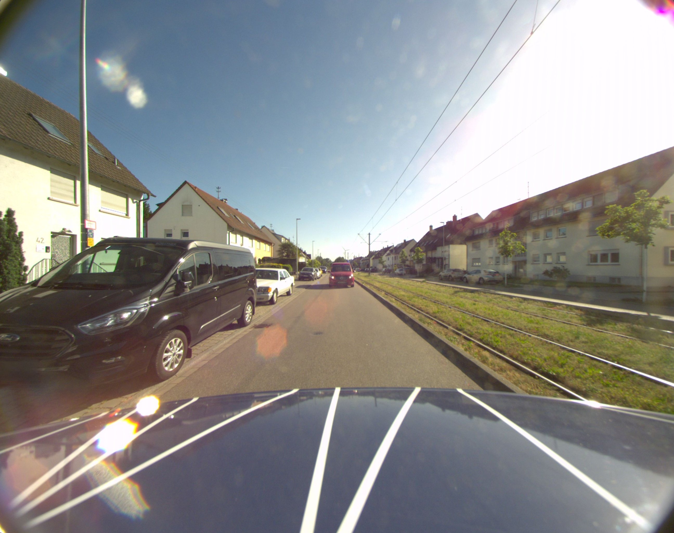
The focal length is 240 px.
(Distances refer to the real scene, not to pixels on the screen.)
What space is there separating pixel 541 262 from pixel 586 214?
6.49 metres

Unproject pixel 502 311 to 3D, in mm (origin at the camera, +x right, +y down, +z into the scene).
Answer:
(6179, 1609, 8909)

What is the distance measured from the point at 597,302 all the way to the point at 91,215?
83.4 ft

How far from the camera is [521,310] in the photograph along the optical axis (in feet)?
30.3

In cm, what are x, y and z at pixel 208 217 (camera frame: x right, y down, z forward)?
(-1420, -564, 2585)

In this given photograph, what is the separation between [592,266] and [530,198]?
53.3 feet

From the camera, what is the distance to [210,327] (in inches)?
171

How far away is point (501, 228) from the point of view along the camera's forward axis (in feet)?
111

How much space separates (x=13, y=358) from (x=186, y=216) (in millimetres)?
27926

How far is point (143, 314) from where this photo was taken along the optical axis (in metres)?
2.91

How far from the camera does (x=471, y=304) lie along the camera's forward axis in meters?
10.6

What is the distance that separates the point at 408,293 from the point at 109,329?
47.4 feet

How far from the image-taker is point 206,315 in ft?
13.6

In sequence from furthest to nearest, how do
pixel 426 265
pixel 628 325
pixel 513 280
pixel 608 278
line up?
pixel 426 265 → pixel 513 280 → pixel 608 278 → pixel 628 325

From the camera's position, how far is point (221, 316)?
4808mm

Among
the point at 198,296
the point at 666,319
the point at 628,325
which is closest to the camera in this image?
the point at 198,296

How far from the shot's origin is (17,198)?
8913mm

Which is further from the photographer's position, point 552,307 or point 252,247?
point 252,247

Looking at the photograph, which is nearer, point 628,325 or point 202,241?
point 628,325

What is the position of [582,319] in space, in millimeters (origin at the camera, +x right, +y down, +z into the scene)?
(7972, 1660, 7728)

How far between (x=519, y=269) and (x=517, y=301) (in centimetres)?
2447

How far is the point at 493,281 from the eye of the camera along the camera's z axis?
68.9 feet

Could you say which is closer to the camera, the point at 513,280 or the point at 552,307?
the point at 552,307
